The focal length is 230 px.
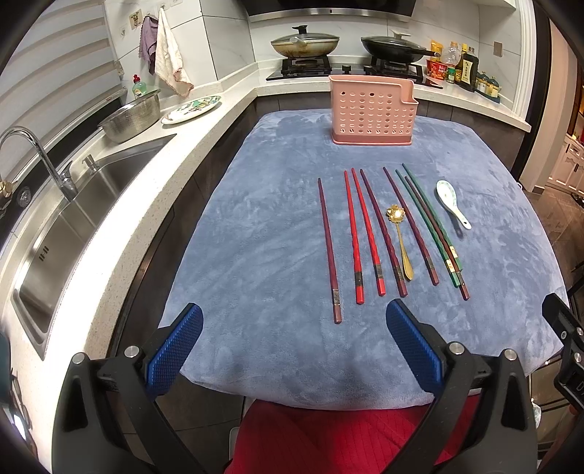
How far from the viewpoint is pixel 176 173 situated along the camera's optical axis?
0.348 meters

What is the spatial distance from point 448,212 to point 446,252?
91 millimetres

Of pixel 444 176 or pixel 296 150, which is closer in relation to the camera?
pixel 444 176

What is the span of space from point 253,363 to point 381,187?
32.0 centimetres

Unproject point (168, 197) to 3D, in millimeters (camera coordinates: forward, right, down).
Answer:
(335, -209, -66)

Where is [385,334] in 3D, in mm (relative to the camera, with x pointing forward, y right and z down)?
(211, 100, 106)

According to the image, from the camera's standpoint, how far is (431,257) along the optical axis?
0.259 metres

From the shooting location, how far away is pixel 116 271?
0.734 ft

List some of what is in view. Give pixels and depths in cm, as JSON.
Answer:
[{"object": "lone dark maroon chopstick", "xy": [330, 251], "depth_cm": 28.4}, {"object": "blue-grey cloth", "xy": [262, 226], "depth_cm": 32.5}, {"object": "gold spoon", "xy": [401, 240], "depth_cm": 28.2}]

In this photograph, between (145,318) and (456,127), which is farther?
(456,127)

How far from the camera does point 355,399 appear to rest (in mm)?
178

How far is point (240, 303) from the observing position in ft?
0.841

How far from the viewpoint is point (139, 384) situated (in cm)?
4.7

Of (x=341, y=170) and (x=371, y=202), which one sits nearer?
(x=371, y=202)

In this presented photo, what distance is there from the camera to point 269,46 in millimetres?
967

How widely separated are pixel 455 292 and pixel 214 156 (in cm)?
55.7

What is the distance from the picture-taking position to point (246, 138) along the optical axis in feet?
1.704

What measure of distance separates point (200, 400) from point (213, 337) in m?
0.364
